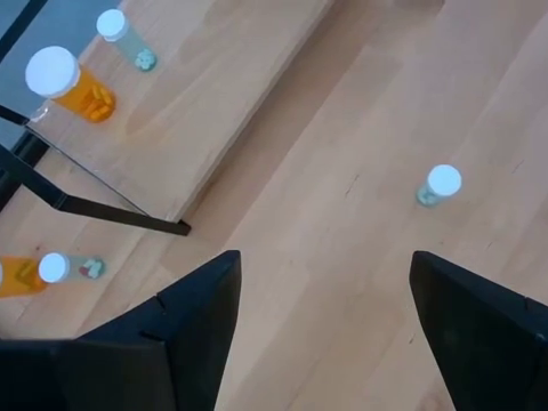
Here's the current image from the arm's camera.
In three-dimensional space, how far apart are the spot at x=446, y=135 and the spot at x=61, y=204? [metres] About 0.339 metres apart.
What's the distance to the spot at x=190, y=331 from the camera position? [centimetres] Somewhere near 7.0 centimetres.
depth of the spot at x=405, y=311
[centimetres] 34.1 centimetres, roughly.
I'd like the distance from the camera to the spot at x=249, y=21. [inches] 14.7 inches.
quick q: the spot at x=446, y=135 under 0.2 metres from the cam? no
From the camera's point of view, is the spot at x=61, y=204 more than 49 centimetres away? no
